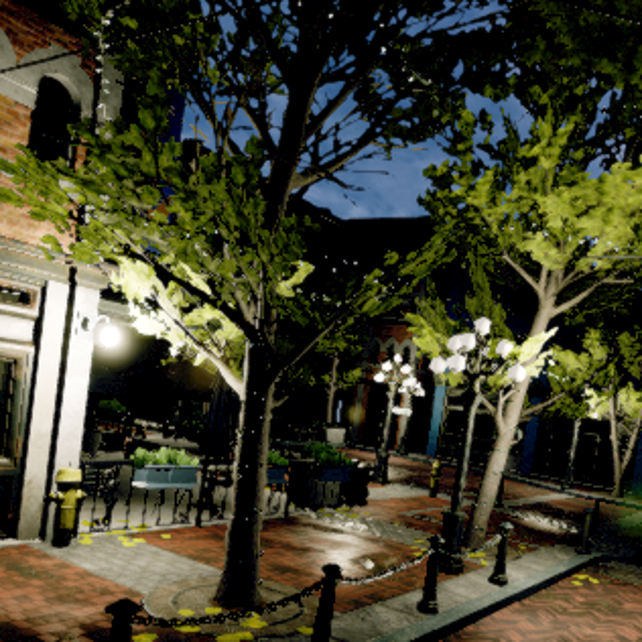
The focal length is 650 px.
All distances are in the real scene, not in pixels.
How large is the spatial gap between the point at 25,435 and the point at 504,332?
21.9ft

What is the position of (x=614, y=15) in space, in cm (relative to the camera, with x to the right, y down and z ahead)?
(189, -191, 429)

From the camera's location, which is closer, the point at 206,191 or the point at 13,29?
the point at 206,191

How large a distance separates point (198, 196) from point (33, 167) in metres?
1.71

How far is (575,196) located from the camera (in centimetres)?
914

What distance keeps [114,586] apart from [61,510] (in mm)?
1576

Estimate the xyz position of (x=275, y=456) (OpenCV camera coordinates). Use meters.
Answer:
(-0.73, 2.33, 10.99)

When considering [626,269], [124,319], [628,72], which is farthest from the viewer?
[124,319]

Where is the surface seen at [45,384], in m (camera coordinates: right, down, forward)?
(-3.26, 0.86, 8.46)

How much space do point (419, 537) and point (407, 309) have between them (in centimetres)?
2365

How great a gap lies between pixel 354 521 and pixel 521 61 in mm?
8211

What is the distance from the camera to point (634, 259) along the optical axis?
32.6 feet

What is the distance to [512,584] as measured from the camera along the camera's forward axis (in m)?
8.39

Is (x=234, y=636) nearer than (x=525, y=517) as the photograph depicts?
Yes

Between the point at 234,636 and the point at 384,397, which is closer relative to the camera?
the point at 234,636

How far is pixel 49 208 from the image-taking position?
6.26 metres

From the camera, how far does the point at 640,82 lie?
917 centimetres

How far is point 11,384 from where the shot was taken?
8409 millimetres

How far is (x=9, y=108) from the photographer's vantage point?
822cm

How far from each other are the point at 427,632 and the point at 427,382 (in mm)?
28617

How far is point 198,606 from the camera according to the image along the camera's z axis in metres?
6.37

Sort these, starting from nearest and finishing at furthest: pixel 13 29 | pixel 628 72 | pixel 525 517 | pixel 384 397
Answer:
pixel 13 29 → pixel 628 72 → pixel 525 517 → pixel 384 397

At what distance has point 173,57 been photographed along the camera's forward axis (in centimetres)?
665
